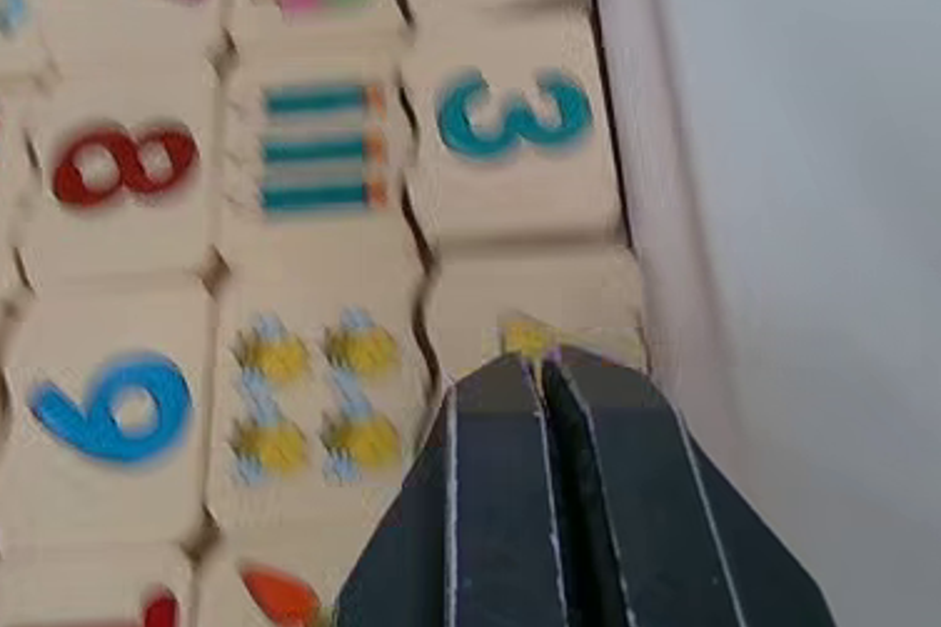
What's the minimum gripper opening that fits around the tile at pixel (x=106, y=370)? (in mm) 26 mm or so.
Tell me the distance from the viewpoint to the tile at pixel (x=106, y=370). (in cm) Its depth is about 12.7 cm.
